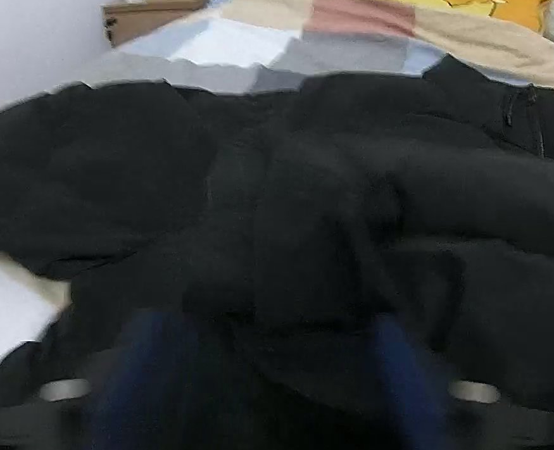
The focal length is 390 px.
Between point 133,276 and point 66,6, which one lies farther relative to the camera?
point 66,6

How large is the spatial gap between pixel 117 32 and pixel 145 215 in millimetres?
1036

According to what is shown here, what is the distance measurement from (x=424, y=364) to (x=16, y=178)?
1.053ft

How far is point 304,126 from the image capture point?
29.4 cm

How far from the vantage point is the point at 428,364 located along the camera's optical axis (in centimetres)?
8.6

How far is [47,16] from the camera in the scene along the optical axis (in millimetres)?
850

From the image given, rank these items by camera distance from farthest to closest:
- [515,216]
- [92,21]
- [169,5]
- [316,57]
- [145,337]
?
1. [92,21]
2. [169,5]
3. [316,57]
4. [515,216]
5. [145,337]

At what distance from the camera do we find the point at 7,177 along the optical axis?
272 millimetres

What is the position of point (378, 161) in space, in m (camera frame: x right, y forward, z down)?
(0.041, 0.152, -0.025)

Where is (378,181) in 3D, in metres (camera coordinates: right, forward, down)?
(0.039, 0.145, -0.017)

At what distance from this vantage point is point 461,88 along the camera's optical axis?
12.64 inches

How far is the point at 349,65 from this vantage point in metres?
0.479

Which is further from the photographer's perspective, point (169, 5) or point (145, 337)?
point (169, 5)

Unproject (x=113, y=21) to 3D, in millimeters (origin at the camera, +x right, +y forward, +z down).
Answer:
(-495, 987, -612)

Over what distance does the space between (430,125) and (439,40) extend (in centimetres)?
31.5

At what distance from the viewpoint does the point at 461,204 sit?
0.135 metres

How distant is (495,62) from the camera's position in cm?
46.8

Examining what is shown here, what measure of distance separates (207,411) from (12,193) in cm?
24.1

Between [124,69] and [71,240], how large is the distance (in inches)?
16.52

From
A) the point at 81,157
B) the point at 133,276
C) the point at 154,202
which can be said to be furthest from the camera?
the point at 81,157

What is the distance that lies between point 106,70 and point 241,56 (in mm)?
232

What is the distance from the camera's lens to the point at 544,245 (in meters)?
0.120

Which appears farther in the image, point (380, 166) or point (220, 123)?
point (220, 123)
